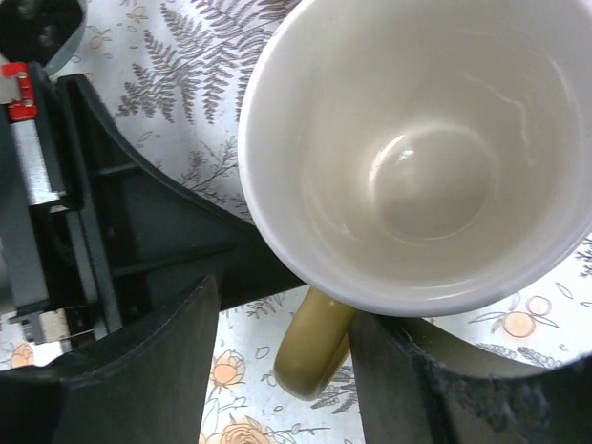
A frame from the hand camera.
Query: Reading the picture upward from its lower edge, which comes last, the mug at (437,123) or the yellow handle?
a. the yellow handle
b. the mug
Result: b.
Query: Is it wrong to say that the mug sits right of the yellow handle from the camera's point of view?
a. no
b. yes
Result: a.
Query: Would the mug have to move leftward in the picture to reach its centre?
a. yes
b. no
Result: a.
